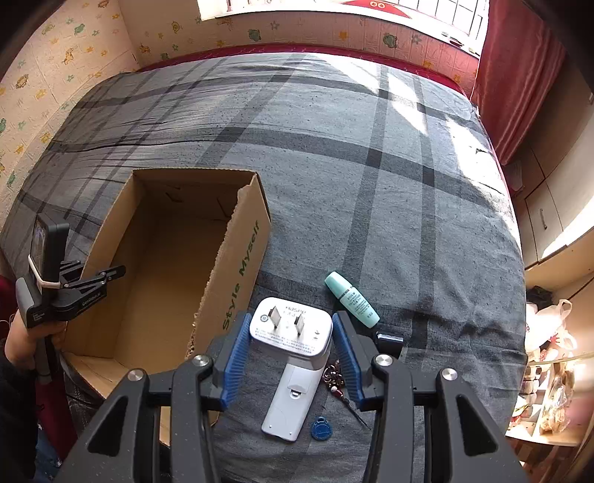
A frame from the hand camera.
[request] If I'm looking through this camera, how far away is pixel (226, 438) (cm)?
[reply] I'd say 22 centimetres.
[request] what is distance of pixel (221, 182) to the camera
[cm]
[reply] 26 centimetres or so.
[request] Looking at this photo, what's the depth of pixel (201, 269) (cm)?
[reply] 32 centimetres.
